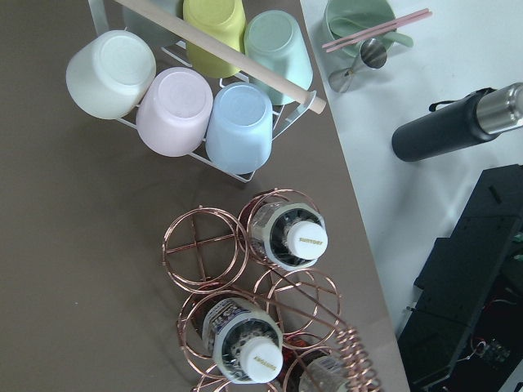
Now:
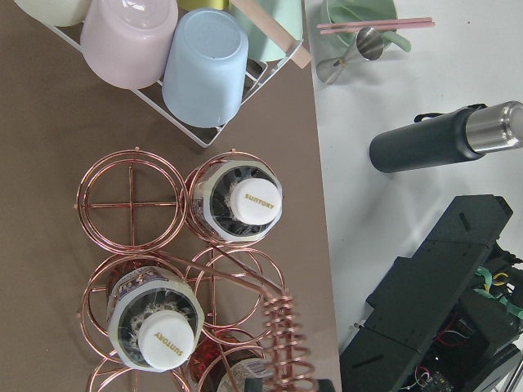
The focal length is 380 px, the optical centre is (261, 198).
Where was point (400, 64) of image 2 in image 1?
[407, 56]
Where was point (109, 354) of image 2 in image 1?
[206, 372]
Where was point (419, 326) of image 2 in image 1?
[467, 301]
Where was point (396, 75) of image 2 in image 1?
[404, 68]
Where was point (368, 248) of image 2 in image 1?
[408, 235]
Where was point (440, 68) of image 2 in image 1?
[445, 50]
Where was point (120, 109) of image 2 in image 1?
[171, 166]
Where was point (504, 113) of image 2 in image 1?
[509, 95]
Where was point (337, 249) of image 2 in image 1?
[379, 241]
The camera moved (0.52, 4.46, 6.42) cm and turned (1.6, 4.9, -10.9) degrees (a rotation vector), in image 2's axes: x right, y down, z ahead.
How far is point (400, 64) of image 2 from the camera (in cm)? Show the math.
In image 1: (407, 56)
Lens distortion: small
Corrected for the turn = (407, 56) rotated by (-1.6, -4.9, 10.9) degrees = (392, 98)
Disparity in y = 98 - 64 = 34 px
Pixels from centre = 98 - 198 = -100 px
Depth = (focal length * move down - pixels from centre * move ahead) / disparity = (380 * 4.46 - (-100) * 6.42) / 34 = (1694.8 - (-642)) / 34 = 2336.8 / 34 = 68.7 cm
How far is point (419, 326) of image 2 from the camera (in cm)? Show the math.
In image 1: (467, 301)
Lens distortion: small
Corrected for the turn = (467, 301) rotated by (-1.6, -4.9, 10.9) degrees = (405, 341)
Disparity in y = 341 - 326 = 15 px
Pixels from centre = 341 - 198 = 143 px
Depth = (focal length * move down - pixels from centre * move ahead) / disparity = (380 * 4.46 - 143 * 6.42) / 15 = (1694.8 - 918.06) / 15 = 776.74 / 15 = 51.8 cm
